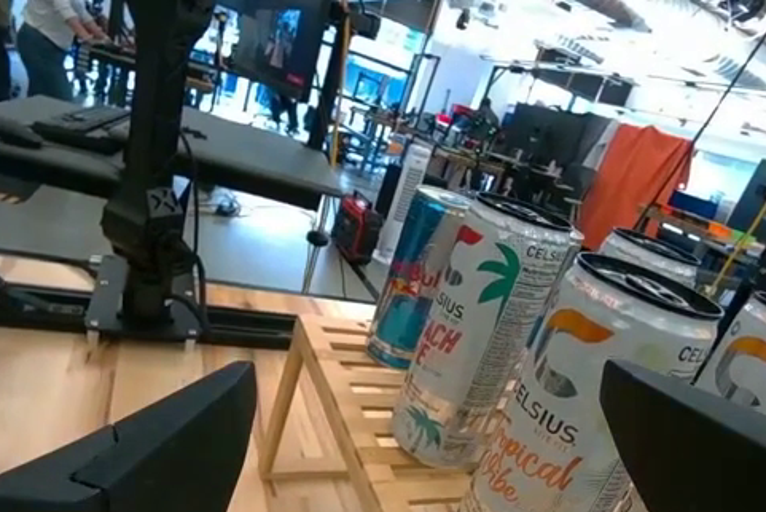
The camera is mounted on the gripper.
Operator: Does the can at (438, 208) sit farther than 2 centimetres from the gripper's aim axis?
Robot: Yes
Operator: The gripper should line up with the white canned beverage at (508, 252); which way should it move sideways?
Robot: right
